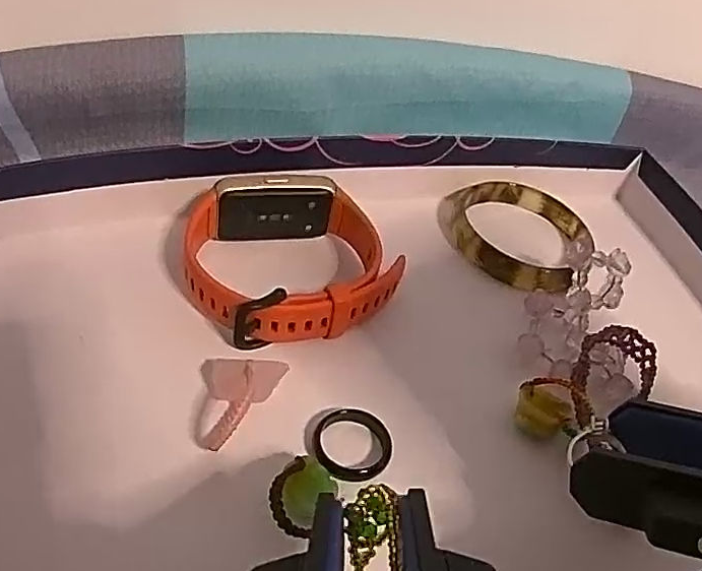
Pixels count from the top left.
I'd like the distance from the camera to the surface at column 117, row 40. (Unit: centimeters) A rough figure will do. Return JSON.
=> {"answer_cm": 25}
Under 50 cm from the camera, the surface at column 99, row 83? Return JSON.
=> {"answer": true}
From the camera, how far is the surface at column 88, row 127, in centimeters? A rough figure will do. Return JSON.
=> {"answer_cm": 25}
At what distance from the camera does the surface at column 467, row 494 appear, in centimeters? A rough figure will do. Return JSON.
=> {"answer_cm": 17}
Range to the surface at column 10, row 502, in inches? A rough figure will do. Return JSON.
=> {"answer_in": 5}
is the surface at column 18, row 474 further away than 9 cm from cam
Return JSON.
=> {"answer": true}
